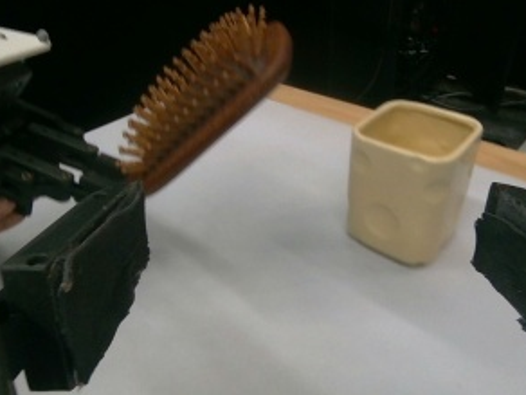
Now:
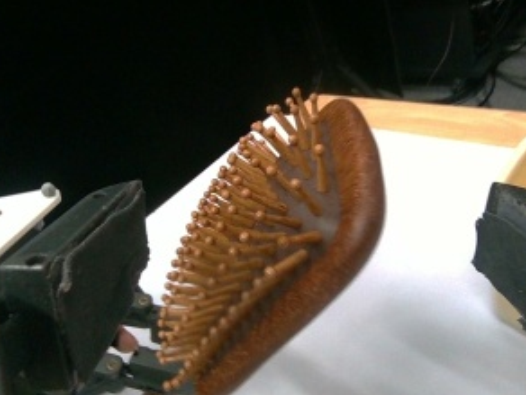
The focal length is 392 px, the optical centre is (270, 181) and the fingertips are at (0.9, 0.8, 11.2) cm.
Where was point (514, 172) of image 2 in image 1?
[369, 124]
